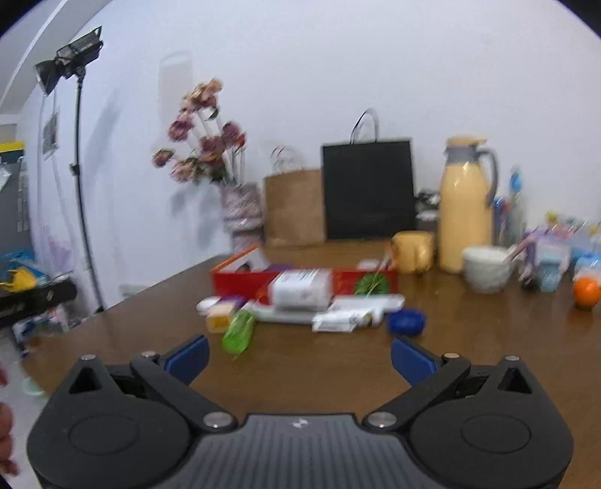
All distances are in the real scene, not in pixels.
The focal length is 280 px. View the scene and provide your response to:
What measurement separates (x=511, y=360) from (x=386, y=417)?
56 mm

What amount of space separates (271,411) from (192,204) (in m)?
0.955

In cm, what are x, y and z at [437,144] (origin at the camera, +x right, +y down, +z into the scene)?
(39.8, -37.3, 69.4)

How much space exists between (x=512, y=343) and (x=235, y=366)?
0.365 metres

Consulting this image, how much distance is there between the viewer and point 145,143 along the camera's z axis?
100.6cm

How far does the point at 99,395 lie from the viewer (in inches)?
2.08

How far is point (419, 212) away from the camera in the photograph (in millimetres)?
683

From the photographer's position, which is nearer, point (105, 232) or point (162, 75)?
point (162, 75)

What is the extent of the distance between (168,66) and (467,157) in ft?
3.914

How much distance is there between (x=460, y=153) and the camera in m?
0.510

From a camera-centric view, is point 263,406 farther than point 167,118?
No

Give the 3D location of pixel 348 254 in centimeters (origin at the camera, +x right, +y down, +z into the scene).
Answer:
(11.0, -4.0, 65.6)

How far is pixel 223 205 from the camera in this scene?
2.771ft

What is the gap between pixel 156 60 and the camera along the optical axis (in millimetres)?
867

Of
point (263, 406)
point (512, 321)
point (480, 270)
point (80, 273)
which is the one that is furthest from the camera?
point (80, 273)

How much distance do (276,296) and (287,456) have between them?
0.357m

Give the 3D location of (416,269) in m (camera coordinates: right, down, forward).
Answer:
(0.246, -0.004, 0.565)

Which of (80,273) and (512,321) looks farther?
(80,273)

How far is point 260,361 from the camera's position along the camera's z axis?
0.331 meters

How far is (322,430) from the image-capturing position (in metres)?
0.053

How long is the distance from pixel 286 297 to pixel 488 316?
0.318m

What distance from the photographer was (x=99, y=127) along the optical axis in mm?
1066

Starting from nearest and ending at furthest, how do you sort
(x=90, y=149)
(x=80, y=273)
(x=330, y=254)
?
(x=330, y=254)
(x=90, y=149)
(x=80, y=273)
